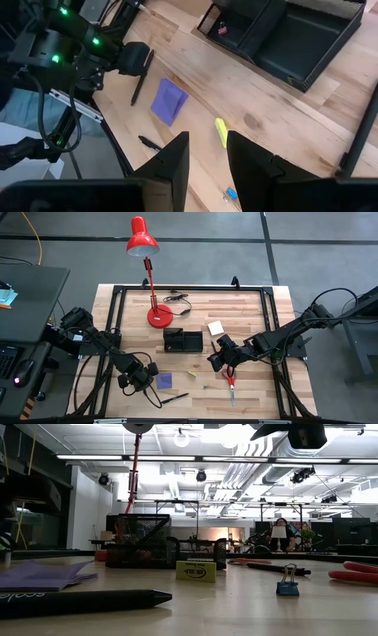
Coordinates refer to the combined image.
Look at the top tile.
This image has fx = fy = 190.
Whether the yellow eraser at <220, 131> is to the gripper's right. Yep.
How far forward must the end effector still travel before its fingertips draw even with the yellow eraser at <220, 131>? The yellow eraser at <220, 131> is 18.4 centimeters ahead.
